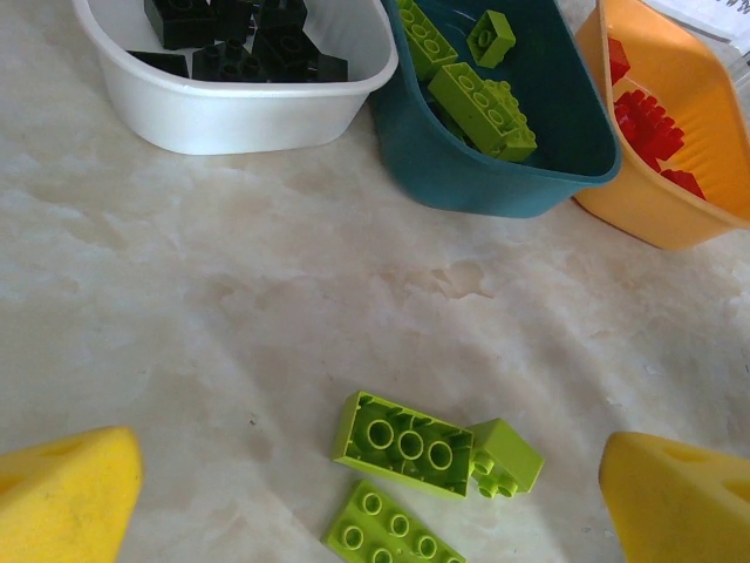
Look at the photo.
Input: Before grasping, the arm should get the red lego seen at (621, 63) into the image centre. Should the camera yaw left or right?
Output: right
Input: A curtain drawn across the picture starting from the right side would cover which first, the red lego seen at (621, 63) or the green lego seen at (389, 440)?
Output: the red lego
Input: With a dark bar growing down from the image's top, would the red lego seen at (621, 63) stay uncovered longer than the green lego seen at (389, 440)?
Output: no
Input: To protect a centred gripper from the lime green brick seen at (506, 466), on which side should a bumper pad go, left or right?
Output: right
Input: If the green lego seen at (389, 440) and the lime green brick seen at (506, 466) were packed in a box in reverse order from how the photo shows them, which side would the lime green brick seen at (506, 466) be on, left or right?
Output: left
